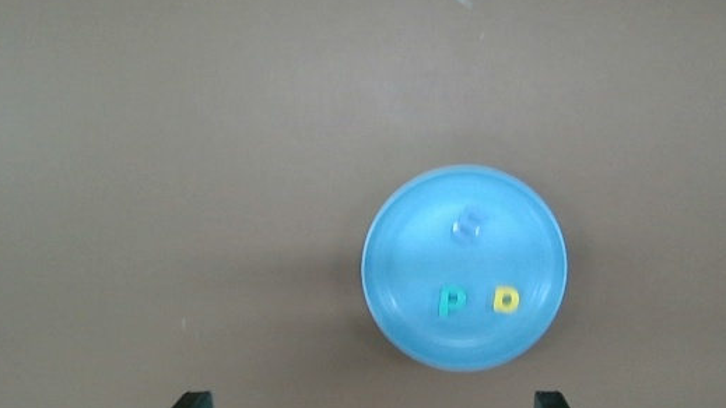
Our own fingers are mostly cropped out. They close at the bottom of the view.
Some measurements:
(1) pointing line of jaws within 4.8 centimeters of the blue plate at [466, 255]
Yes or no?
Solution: no
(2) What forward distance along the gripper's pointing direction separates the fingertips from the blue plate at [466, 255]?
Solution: 37.5 centimeters
